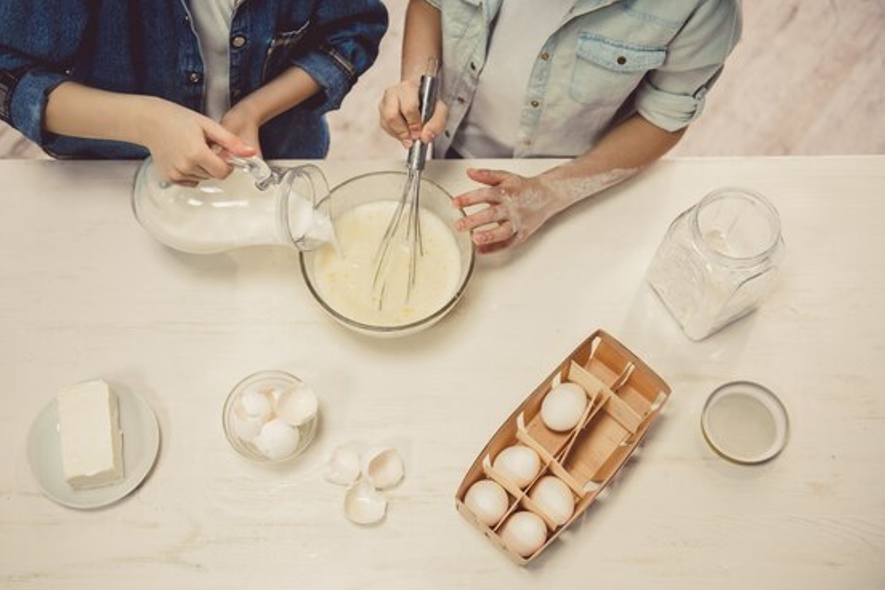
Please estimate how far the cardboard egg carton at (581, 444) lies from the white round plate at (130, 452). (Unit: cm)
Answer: 44.0 centimeters
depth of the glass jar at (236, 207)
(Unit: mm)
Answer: I'd say 1025 millimeters.
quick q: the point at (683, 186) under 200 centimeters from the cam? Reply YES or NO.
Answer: YES
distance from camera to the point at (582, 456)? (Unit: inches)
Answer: Its depth is about 40.1 inches.
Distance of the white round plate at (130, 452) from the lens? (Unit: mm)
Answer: It's about 1018 millimeters away.
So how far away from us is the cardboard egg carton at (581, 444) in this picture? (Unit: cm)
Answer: Roughly 102.2 centimeters from the viewpoint.
